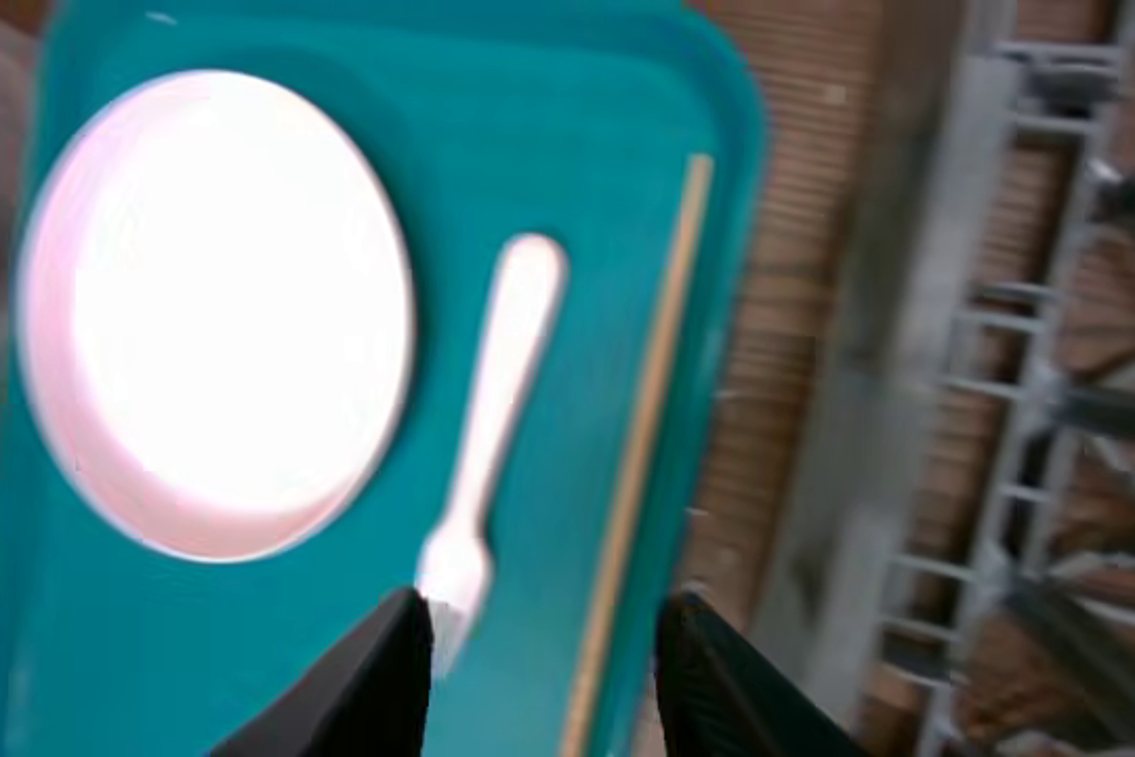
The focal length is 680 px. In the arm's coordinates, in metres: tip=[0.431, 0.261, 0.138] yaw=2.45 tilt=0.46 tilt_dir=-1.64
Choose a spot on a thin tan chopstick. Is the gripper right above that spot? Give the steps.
Thin tan chopstick: at (627, 497)
Where the gripper would land: (657, 459)
Offset right in the image ≈ -0.010 m
Offset up in the image ≈ -0.015 m
Image right, in the arm's axes = (cos(yaw), sin(yaw)) = (cos(2.45), sin(2.45)) = (-0.770, 0.638)
Image up, in the arm's axes = (-sin(yaw), cos(yaw)) = (-0.638, -0.770)
Move = offset right * image right + offset up * image up = -0.010 * (-0.770, 0.638) + (-0.015) * (-0.638, -0.770) = (0.017, 0.005) m
New position = tip + move = (0.431, 0.261) + (0.017, 0.005) = (0.448, 0.266) m
Distance to move = sqrt(0.017^2 + 0.005^2) = 0.018 m
Lined up (within 0.02 m)? 0.018 < 0.02, so yes
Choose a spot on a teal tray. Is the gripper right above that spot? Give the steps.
Teal tray: at (530, 118)
Where the gripper would land: (657, 459)
Offset right in the image ≈ -0.047 m
Offset up in the image ≈ 0.116 m
Image right, in the arm's axes = (cos(yaw), sin(yaw)) = (cos(2.45), sin(2.45)) = (-0.770, 0.638)
Image up, in the arm's axes = (-sin(yaw), cos(yaw)) = (-0.638, -0.770)
Move = offset right * image right + offset up * image up = -0.047 * (-0.770, 0.638) + 0.116 * (-0.638, -0.770) = (-0.038, -0.119) m
New position = tip + move = (0.431, 0.261) + (-0.038, -0.119) = (0.393, 0.142) m
Distance to move = sqrt((-0.038)^2 + (-0.119)^2) = 0.125 m
Lined up (within 0.02 m)? 0.125 >= 0.02, so no
